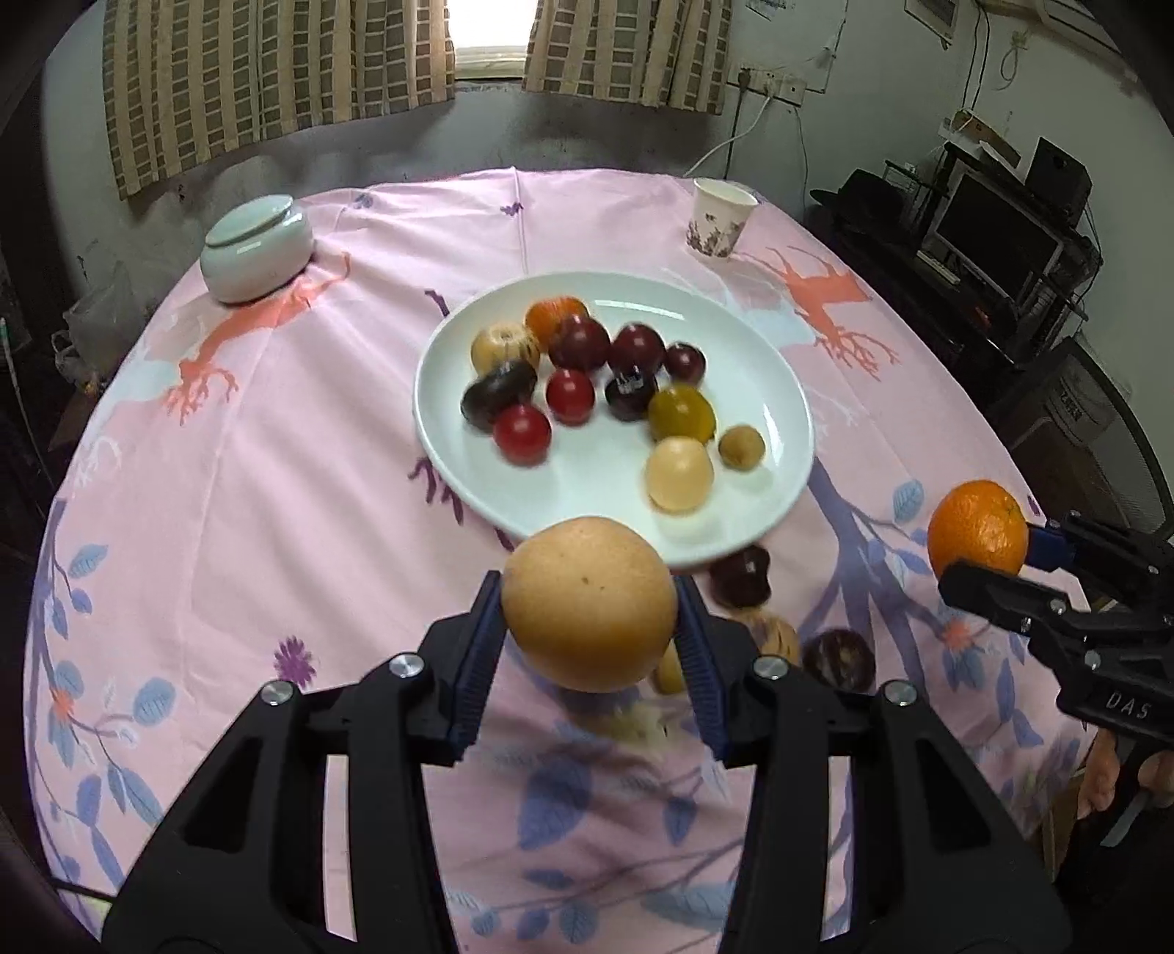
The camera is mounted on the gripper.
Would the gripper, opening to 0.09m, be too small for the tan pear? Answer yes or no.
No.
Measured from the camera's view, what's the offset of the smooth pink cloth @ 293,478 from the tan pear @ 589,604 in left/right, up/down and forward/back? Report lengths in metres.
Left 0.18m, then up 0.02m, then forward 0.14m.
